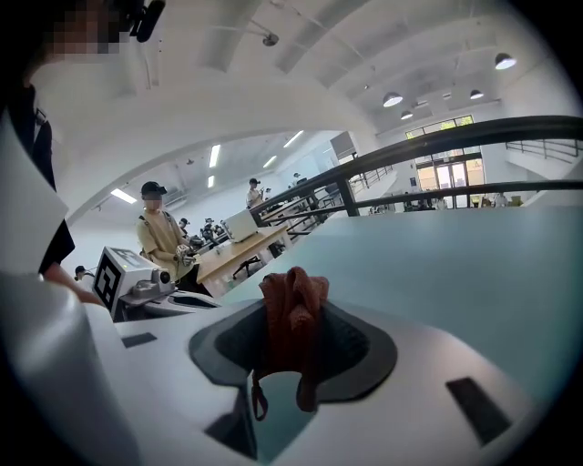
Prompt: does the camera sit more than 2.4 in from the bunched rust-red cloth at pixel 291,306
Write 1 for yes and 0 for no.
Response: 1

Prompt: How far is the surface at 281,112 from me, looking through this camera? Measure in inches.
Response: The depth of the surface at 281,112 is 87.3 in.

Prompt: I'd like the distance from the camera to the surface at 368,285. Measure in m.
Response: The range from the camera to the surface at 368,285 is 0.254 m.

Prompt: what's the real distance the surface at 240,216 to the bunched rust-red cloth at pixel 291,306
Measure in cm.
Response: A straight line from the surface at 240,216 to the bunched rust-red cloth at pixel 291,306 would be 134.0 cm long.

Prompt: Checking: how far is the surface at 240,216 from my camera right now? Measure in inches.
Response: The depth of the surface at 240,216 is 51.5 in.

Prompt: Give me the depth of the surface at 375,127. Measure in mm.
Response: Relative to the camera, the surface at 375,127 sits at a depth of 4966 mm.

